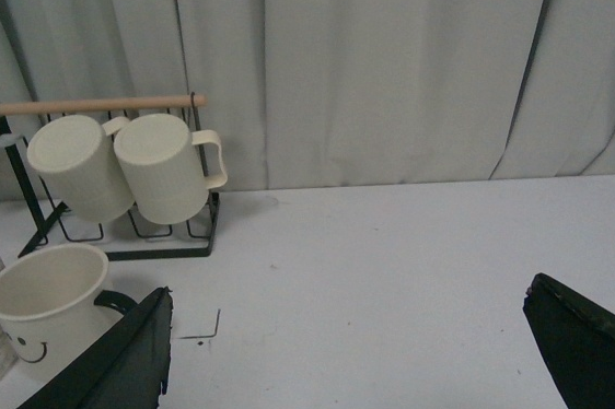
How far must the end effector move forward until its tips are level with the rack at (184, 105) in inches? 15.3in.
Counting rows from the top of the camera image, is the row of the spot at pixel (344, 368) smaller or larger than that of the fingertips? Larger.
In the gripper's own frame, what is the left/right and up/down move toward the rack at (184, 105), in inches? 5.2in left / 3.5in down.
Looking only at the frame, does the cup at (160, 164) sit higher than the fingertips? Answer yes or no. Yes.
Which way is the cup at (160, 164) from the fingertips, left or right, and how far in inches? 5.5in left.
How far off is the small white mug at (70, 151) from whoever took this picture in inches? 16.5in.
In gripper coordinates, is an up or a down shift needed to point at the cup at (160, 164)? Down.
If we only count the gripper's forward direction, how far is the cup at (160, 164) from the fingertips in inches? 11.7in.
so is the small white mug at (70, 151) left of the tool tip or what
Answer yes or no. Yes.
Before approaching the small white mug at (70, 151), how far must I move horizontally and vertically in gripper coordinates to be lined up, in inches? 9.0in left / 4.2in down.
